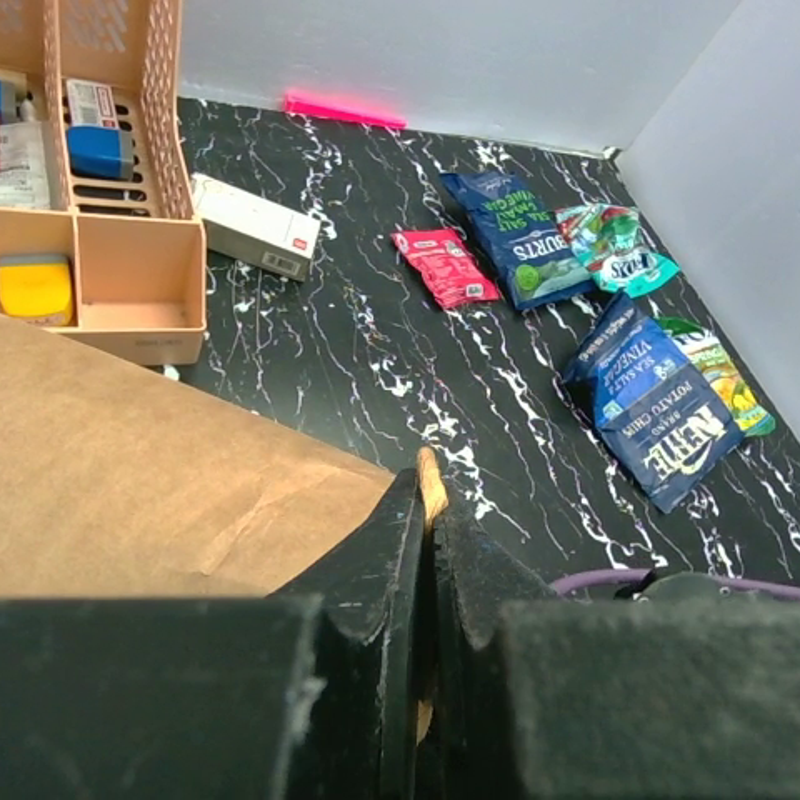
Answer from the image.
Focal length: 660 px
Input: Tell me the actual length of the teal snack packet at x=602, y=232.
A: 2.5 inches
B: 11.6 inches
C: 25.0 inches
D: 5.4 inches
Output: D
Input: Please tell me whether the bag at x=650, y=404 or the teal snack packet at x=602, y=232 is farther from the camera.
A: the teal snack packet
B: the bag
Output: A
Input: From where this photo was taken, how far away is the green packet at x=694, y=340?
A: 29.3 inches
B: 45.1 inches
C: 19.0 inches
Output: A
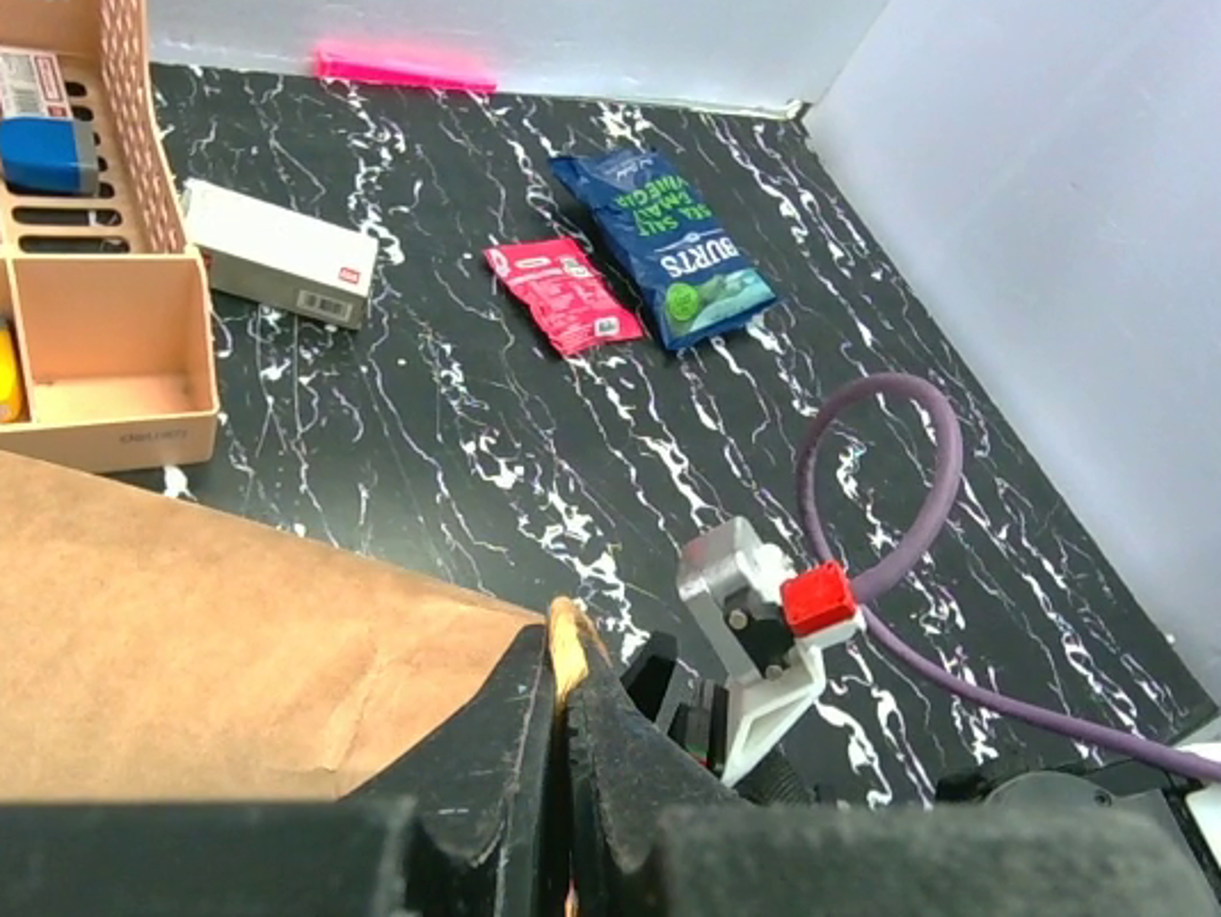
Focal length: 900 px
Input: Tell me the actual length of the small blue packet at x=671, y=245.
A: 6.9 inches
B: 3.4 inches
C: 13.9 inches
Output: A
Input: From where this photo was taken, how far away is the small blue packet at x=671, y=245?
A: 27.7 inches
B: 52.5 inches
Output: A
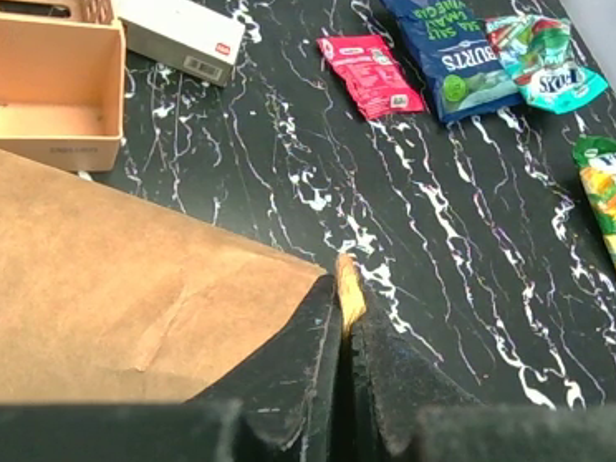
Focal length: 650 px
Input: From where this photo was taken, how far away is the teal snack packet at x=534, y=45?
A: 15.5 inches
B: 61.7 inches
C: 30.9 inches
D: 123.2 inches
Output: C
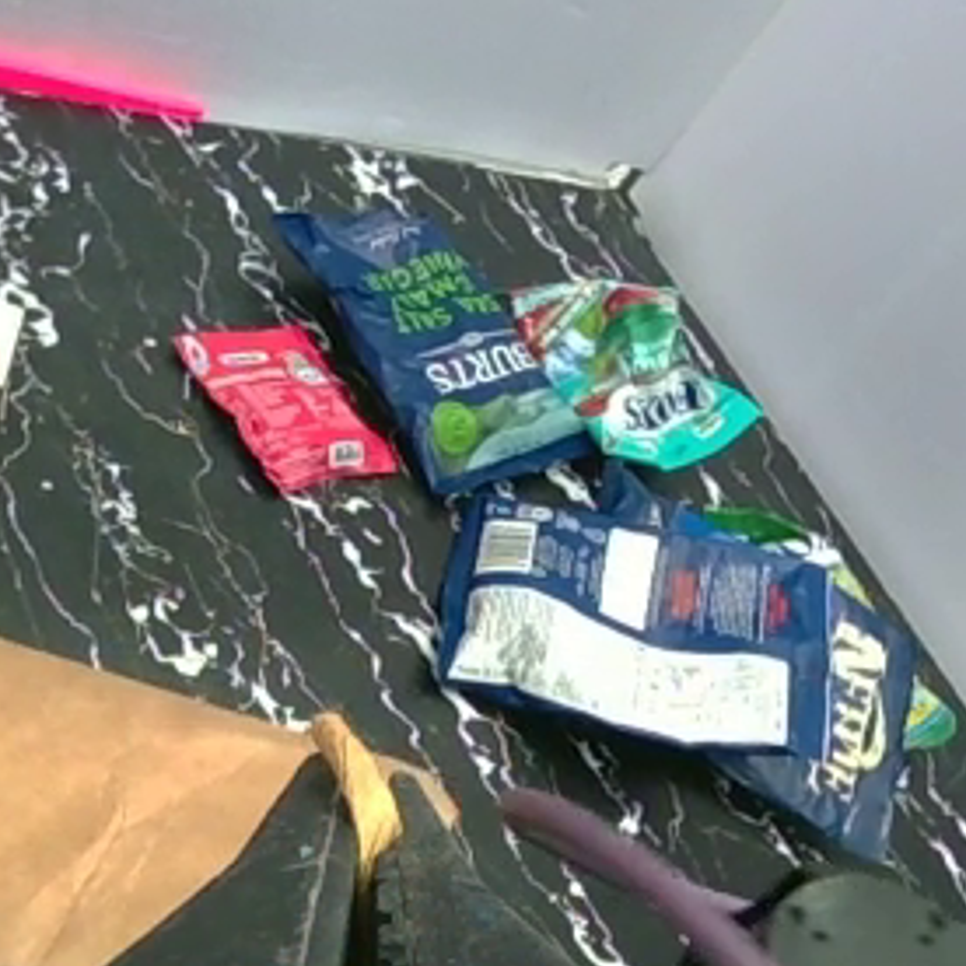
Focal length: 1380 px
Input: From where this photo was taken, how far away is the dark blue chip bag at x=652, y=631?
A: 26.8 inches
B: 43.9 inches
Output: A
